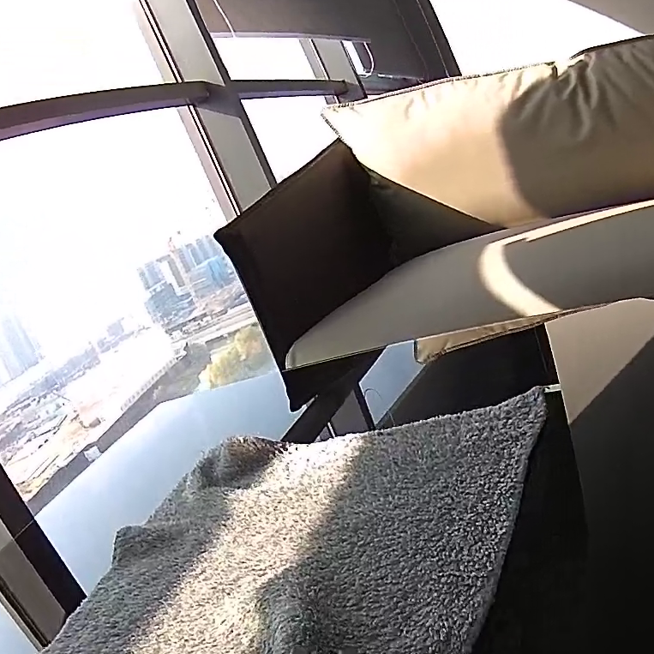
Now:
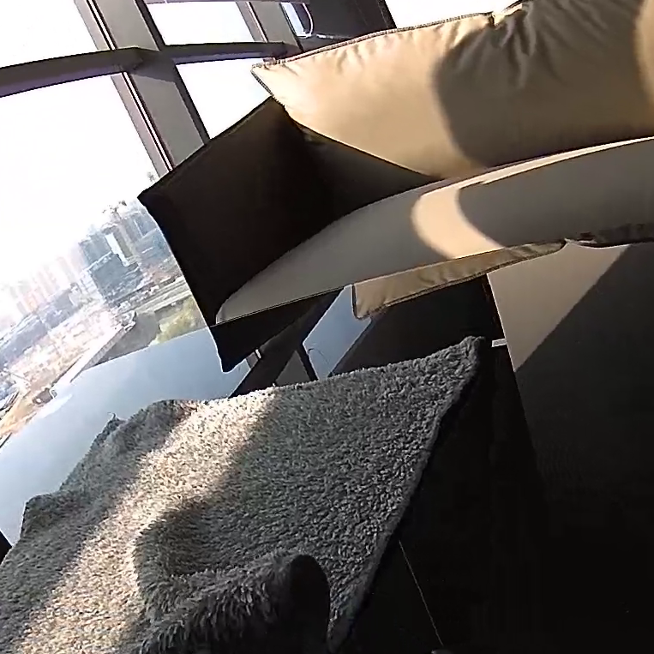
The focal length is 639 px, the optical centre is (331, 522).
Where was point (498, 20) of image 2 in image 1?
[561, 70]
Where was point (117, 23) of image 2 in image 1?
[184, 56]
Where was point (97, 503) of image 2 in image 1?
[191, 537]
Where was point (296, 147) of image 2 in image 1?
[361, 190]
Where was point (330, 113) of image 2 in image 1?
[397, 158]
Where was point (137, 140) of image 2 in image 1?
[201, 172]
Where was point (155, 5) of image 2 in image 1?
[222, 40]
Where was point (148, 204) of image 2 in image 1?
[223, 242]
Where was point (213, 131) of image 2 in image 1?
[279, 169]
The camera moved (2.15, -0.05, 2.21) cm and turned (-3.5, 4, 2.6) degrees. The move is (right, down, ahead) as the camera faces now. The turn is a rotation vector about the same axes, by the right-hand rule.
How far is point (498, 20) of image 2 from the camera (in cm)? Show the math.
Match in image 1: (561, 70)
Lens distortion: too large to triangulate
Depth ~ 90.4 cm
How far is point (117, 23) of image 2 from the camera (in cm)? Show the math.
Match in image 1: (184, 56)
Lens distortion: too large to triangulate
Depth ~ 165.8 cm
